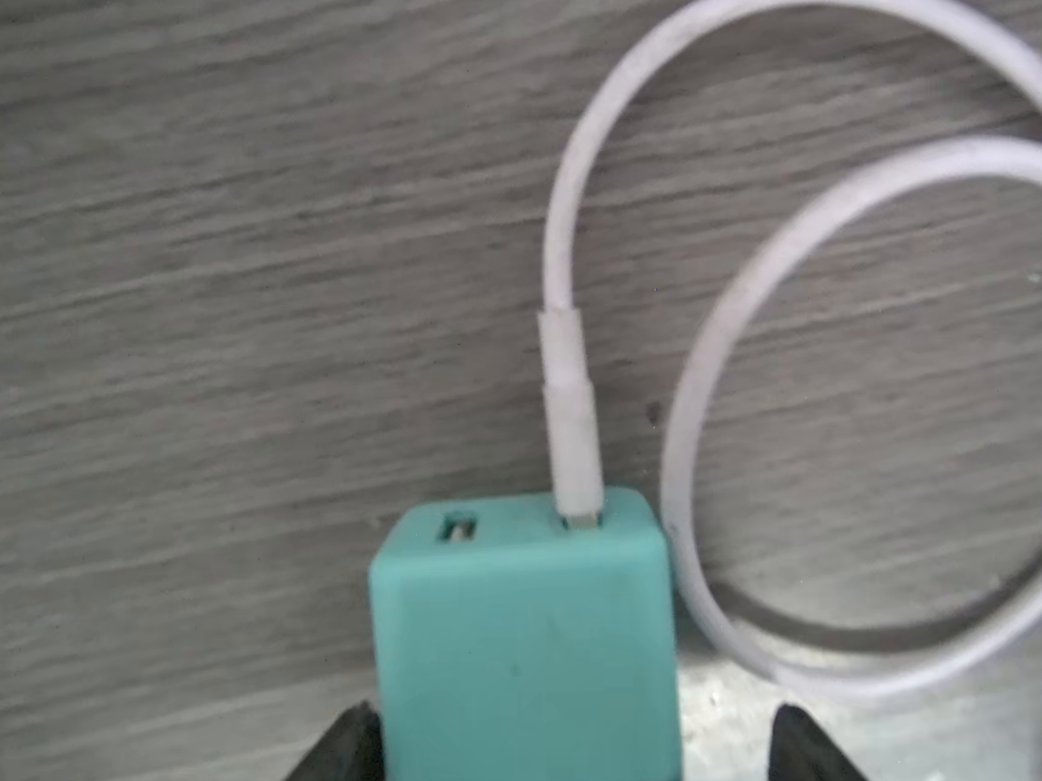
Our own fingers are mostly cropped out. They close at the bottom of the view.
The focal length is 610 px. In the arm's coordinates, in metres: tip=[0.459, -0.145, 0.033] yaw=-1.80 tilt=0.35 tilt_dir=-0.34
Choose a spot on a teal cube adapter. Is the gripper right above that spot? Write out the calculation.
Teal cube adapter: at (522, 679)
Spot straight below the gripper: (562, 747)
Gap right in the picture ≈ -0.005 m
Gap up in the picture ≈ 0.021 m
Picture right, in the arm's axes = (cos(yaw), sin(yaw)) = (cos(-1.80), sin(-1.80)) = (-0.227, -0.974)
Picture up, in the arm's axes = (-sin(yaw), cos(yaw)) = (0.974, -0.227)
Move = gap right × picture right + gap up × picture up = -0.005 × (-0.227, -0.974) + 0.021 × (0.974, -0.227) = (0.022, 0.000) m
Target = tip + move = (0.459, -0.145) + (0.022, 0.000) = (0.481, -0.145) m
Length of the move = √(0.022² + 0.000²) = 0.022 m
Lined up (within 0.02 m)? 0.022 ≥ 0.02, so no
